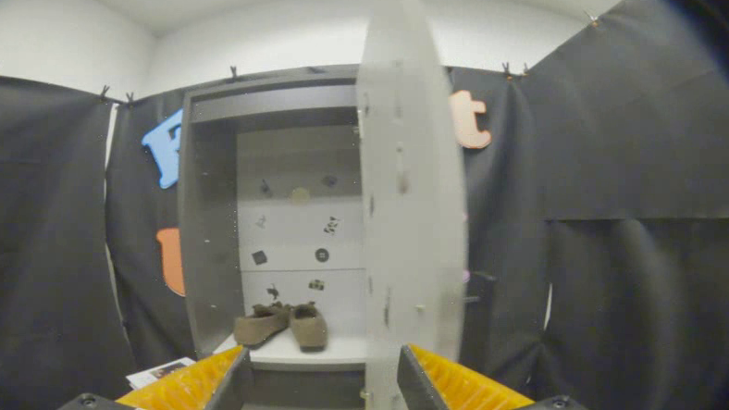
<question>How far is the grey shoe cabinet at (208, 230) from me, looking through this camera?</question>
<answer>626 millimetres</answer>
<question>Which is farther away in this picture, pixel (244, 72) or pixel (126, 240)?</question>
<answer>Pixel (244, 72)</answer>
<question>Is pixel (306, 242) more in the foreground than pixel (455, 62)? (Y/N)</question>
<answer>Y</answer>
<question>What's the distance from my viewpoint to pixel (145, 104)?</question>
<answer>1017 millimetres</answer>
